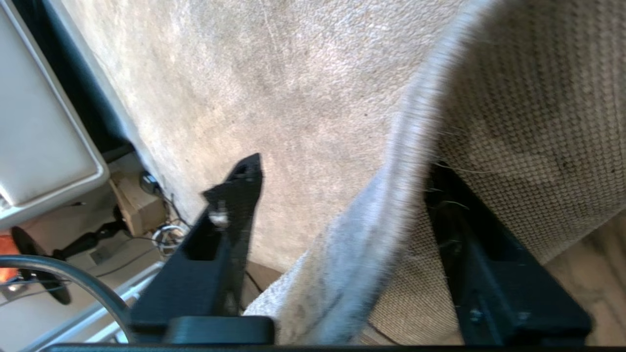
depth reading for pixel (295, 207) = 53.7 centimetres
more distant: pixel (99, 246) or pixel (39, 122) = Pixel (99, 246)
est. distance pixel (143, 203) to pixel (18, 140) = 44.4 centimetres
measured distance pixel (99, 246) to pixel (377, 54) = 192.9 centimetres
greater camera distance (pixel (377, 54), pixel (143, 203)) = Pixel (143, 203)
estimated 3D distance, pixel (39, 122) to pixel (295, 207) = 105.7 centimetres
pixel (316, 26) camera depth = 31.8 centimetres
